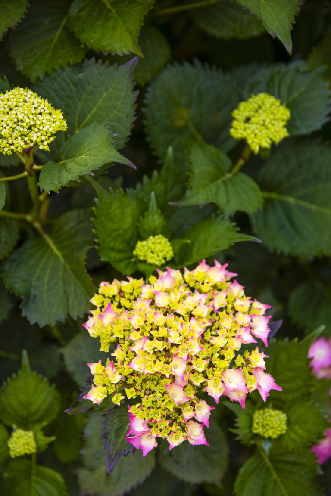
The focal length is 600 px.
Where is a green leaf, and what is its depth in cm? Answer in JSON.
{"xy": [92, 96], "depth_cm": 45.5}
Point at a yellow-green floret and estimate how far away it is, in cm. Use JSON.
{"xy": [260, 121], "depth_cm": 48.6}
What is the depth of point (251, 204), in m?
0.494
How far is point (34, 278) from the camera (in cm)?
48.2
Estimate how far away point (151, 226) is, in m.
0.471
